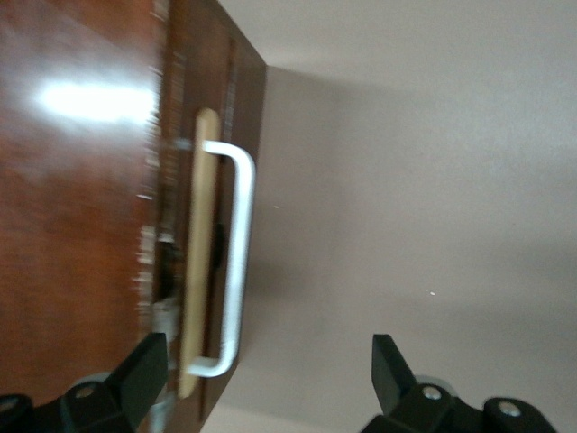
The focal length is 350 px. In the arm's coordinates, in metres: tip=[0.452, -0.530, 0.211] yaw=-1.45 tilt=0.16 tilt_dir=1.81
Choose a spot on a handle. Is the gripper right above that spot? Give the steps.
Handle: at (236, 253)
Going straight down, the gripper lands at: (315, 254)
Gap right in the picture: about -0.037 m
Gap up in the picture: about 0.034 m
Picture right, in the arm's axes = (cos(yaw), sin(yaw)) = (cos(-1.45), sin(-1.45)) = (0.121, -0.993)
Picture up, in the arm's axes = (-sin(yaw), cos(yaw)) = (0.993, 0.121)
Move = gap right * picture right + gap up * picture up = -0.037 * (0.121, -0.993) + 0.034 * (0.993, 0.121) = (0.029, 0.041) m
Goal = tip + move = (0.452, -0.530) + (0.029, 0.041) = (0.481, -0.489) m
Length of the move = sqrt(0.029^2 + 0.041^2) = 0.050 m
Lined up (within 0.02 m)? 0.050 >= 0.02, so no
